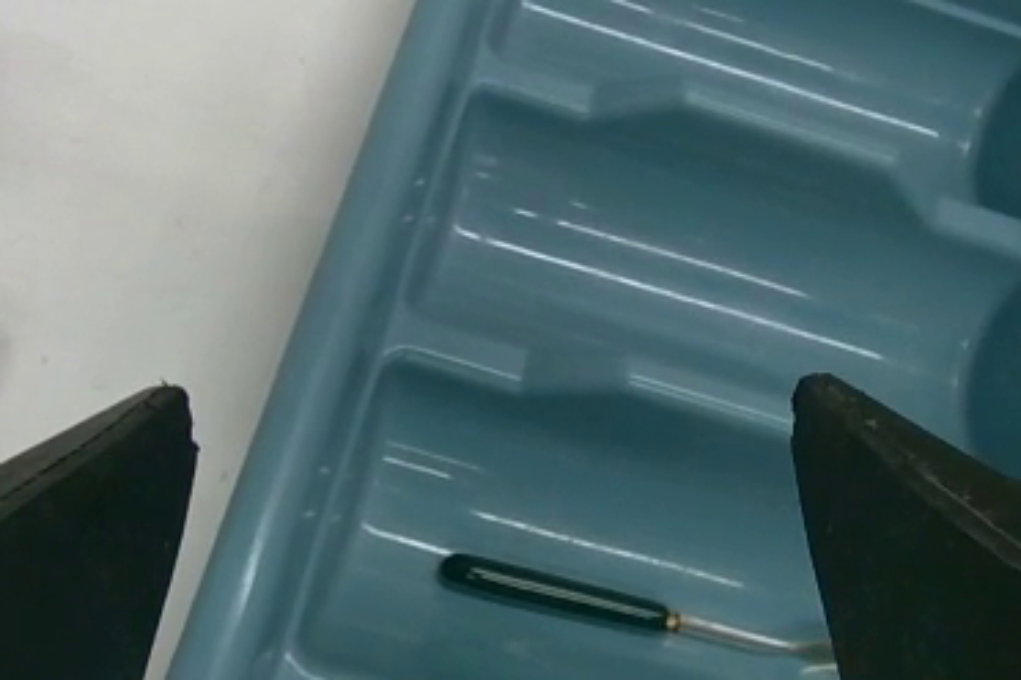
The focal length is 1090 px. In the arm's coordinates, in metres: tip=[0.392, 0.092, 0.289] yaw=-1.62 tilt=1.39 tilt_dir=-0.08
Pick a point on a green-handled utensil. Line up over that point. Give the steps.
Green-handled utensil: pixel (553, 596)
Spot straight below the gripper: (381, 665)
Error right in the picture: about 0.062 m
Error up in the picture: about 0.031 m
Picture right, in the arm's axes = (cos(yaw), sin(yaw)) = (cos(-1.62), sin(-1.62)) = (-0.049, -0.999)
Picture up, in the arm's axes = (-sin(yaw), cos(yaw)) = (0.999, -0.049)
Move = error right * picture right + error up * picture up = 0.062 * (-0.049, -0.999) + 0.031 * (0.999, -0.049) = (0.028, -0.063) m
Target = tip + move = (0.392, 0.092) + (0.028, -0.063) = (0.420, 0.029) m
Length of the move = sqrt(0.028^2 + (-0.063)^2) = 0.069 m
Already lined up (within 0.02 m)? 0.069 >= 0.02, so no
